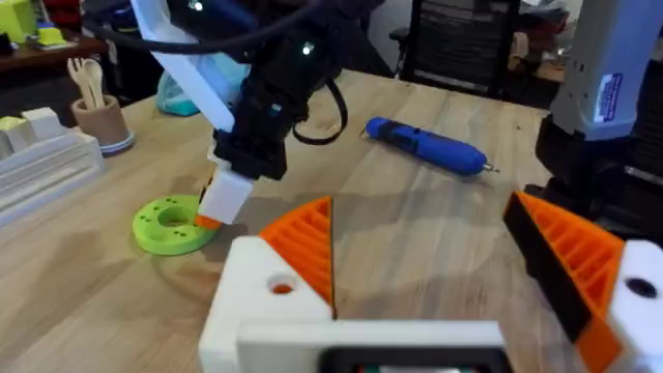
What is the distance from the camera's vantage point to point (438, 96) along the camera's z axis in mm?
886

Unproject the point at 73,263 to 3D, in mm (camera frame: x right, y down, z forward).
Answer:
(-257, 74, 378)

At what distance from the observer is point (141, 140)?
1.958 feet

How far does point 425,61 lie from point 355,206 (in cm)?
156.7

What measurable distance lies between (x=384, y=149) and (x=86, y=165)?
43.8 cm

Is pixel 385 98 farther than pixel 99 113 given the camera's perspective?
Yes

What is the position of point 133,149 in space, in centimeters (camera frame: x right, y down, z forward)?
(-29.6, -6.1, 57.1)

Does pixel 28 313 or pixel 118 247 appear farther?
pixel 118 247

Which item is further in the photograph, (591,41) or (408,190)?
(408,190)

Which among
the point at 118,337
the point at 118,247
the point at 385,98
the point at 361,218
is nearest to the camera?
the point at 118,337

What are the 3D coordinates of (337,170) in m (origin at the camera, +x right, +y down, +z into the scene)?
(0.013, -0.030, 0.569)

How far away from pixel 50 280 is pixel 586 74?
0.533 metres

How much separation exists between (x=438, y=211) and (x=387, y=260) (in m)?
0.125

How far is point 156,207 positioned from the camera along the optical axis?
432mm

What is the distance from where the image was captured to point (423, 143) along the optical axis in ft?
1.957

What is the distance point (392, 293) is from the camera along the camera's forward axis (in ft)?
1.243

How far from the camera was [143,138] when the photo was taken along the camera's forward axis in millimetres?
604

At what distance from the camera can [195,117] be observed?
2.232ft

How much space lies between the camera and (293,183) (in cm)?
53.0

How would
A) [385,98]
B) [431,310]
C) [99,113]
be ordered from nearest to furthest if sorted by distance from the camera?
[431,310], [99,113], [385,98]

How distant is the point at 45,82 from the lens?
270.9 centimetres

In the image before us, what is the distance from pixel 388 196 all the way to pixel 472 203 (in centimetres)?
11.7

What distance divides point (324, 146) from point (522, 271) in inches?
13.65
